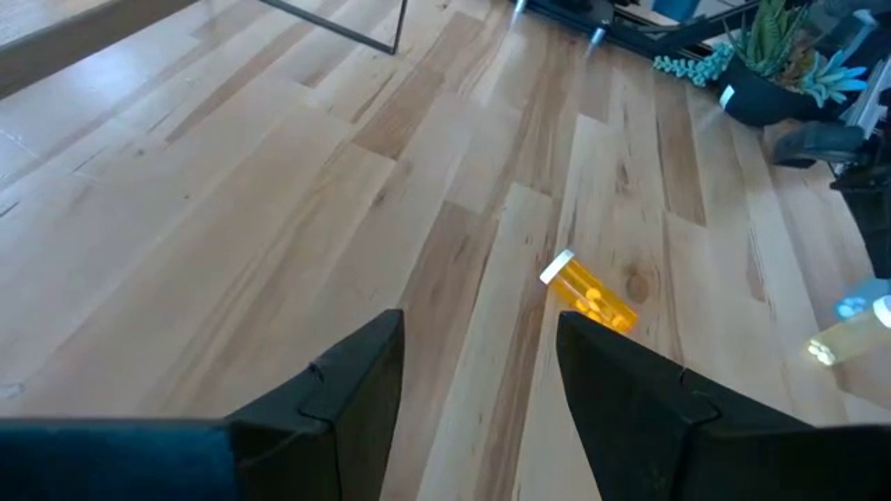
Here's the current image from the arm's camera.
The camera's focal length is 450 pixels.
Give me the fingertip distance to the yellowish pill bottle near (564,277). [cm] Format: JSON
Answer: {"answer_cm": 20.1}
